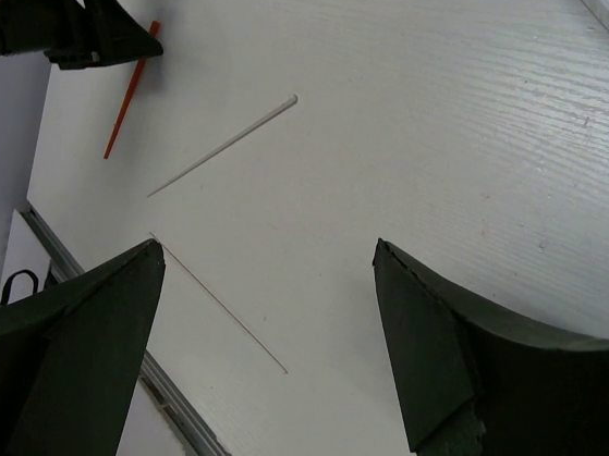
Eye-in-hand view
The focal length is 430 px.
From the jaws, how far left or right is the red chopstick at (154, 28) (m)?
Left by 0.148 meters.
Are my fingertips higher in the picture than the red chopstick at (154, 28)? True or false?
False.
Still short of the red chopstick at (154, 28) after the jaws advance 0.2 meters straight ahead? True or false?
True.
